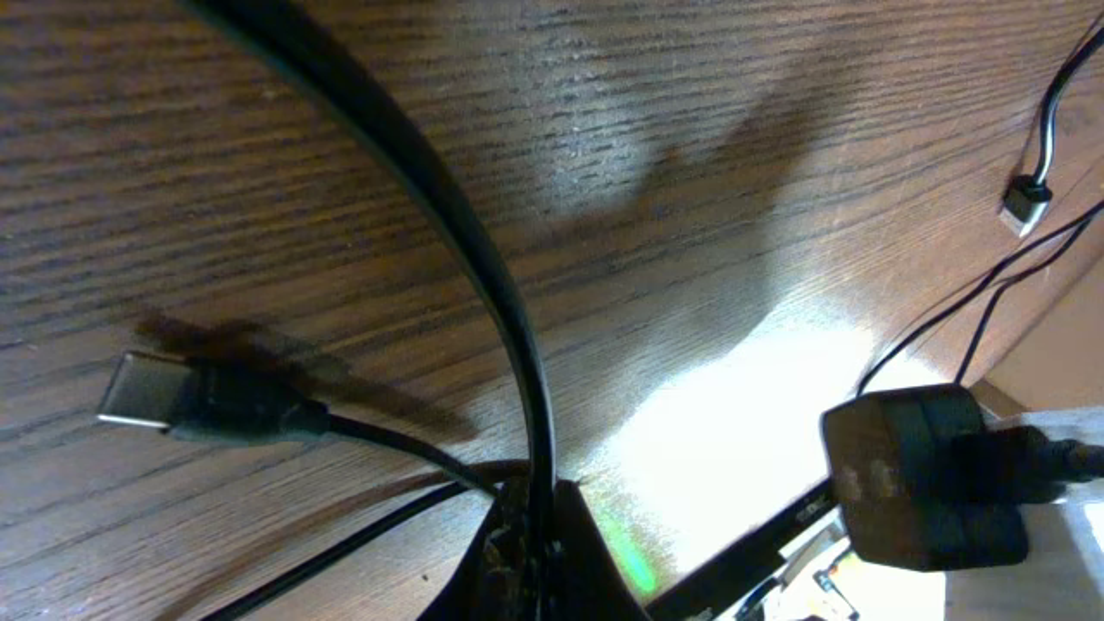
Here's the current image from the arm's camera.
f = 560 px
(1) In the real world, how wide is the plug near (204, 399), in metres?
Solution: Somewhere near 0.011 m.
